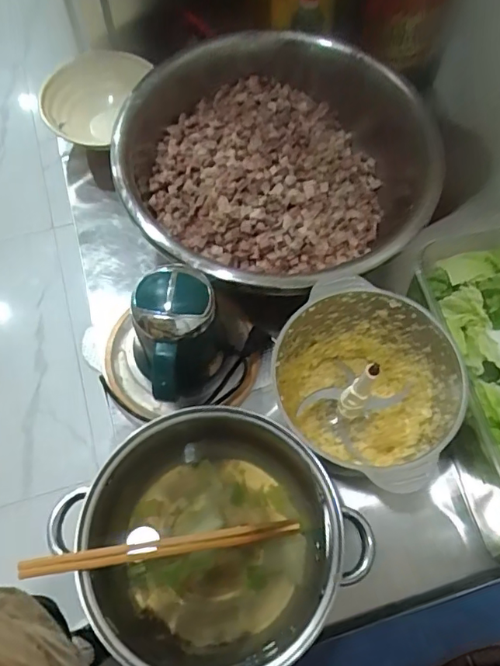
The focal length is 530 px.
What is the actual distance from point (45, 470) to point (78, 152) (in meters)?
1.155

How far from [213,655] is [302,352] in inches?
12.71

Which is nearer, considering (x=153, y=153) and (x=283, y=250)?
(x=283, y=250)

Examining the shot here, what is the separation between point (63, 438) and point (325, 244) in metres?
1.213

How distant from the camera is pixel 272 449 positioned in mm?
565

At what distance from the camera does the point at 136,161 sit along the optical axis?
0.720 m

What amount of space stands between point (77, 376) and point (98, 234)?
83.4 centimetres

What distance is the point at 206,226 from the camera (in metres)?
0.663

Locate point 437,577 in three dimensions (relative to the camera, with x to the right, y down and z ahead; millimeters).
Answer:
(209, 272, 595)

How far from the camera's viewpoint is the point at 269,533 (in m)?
0.552

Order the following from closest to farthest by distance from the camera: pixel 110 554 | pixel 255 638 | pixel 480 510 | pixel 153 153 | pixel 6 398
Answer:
pixel 110 554 → pixel 255 638 → pixel 480 510 → pixel 153 153 → pixel 6 398

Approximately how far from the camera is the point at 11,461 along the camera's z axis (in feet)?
5.336

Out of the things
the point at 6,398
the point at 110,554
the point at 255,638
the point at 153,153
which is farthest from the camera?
the point at 6,398

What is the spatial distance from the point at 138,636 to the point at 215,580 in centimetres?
8.8

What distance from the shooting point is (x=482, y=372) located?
0.544 meters

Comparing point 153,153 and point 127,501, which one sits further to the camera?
point 153,153

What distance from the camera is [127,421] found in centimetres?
62.6

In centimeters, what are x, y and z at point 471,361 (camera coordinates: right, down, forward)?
(22.6, 2.9, 54.4)

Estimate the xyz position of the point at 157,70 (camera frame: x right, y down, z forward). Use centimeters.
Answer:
(-11.5, -32.9, 66.8)

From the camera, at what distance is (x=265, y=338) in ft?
2.145

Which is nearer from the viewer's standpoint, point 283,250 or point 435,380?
point 435,380

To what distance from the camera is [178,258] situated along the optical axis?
1.888 ft

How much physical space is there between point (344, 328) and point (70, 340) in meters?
1.043
